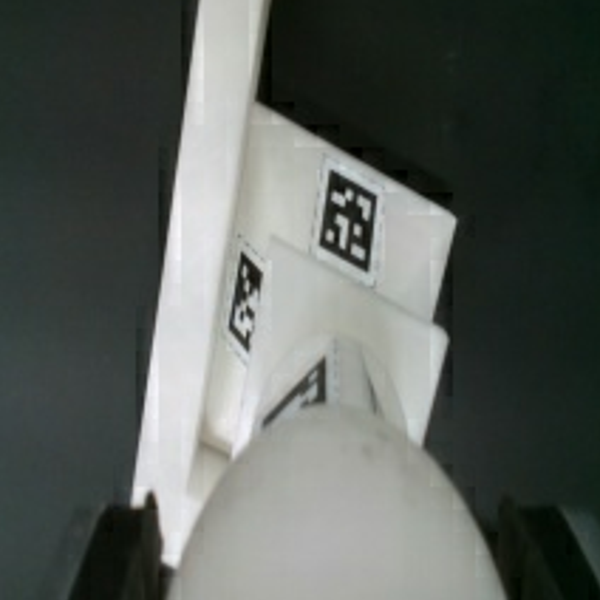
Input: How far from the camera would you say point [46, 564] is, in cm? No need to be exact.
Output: 22 cm
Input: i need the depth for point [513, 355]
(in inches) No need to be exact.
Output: 8 in
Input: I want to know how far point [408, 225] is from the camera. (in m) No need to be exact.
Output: 0.18 m
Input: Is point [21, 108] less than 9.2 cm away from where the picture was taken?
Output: no
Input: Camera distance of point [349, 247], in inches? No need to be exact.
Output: 7 in
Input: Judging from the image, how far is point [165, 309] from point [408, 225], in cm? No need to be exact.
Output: 10 cm
